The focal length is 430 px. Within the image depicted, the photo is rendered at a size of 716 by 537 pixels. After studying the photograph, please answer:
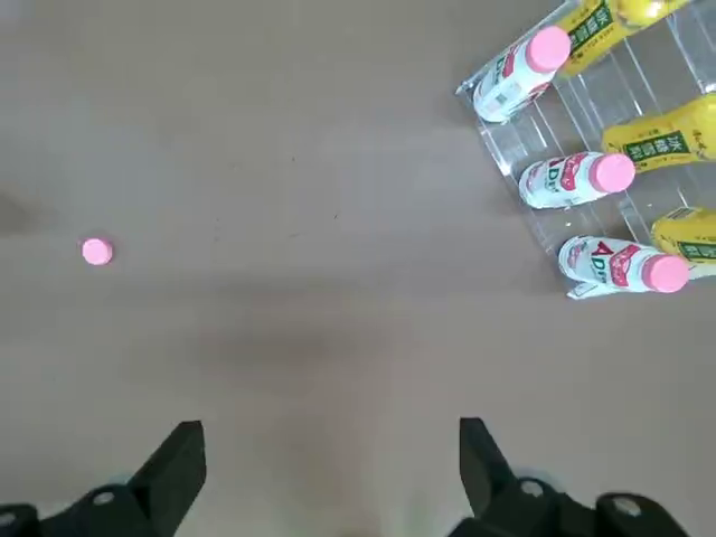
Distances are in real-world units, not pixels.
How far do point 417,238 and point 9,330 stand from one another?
65.4cm

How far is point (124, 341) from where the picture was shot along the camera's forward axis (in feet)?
2.213

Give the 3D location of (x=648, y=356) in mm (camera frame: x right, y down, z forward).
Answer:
(442, 132, 658)

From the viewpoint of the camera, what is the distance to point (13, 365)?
2.245ft

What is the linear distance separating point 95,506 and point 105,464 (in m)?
0.756

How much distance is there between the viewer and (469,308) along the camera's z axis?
655mm

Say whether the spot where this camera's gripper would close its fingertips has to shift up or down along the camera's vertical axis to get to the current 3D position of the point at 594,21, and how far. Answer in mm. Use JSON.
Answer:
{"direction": "up", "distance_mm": 293}

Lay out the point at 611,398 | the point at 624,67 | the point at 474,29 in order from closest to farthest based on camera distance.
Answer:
the point at 624,67 < the point at 474,29 < the point at 611,398

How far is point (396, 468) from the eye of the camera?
692mm

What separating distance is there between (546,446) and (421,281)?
0.334 m

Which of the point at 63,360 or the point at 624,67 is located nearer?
the point at 624,67

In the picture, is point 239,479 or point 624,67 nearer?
point 624,67

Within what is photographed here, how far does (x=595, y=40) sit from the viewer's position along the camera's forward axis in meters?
0.427

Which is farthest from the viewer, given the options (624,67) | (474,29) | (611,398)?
(611,398)

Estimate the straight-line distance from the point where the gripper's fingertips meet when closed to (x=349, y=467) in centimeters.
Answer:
59.8

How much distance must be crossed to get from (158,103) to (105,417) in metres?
0.499

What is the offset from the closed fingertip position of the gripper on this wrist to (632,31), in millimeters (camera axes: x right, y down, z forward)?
(255, -270, 232)

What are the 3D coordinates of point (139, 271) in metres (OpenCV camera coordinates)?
(-0.337, 0.001, 0.659)

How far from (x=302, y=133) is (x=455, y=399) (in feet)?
1.527

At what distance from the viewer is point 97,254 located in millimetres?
650

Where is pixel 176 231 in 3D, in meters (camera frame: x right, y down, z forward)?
(-0.276, -0.059, 0.649)

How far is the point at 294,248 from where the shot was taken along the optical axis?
649mm

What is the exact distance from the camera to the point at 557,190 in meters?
0.512

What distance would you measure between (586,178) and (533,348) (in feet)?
0.984

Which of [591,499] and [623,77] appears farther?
[591,499]

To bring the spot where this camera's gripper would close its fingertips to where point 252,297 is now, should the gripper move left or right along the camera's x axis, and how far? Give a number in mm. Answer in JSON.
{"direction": "left", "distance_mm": 155}

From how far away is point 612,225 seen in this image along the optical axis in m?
0.630
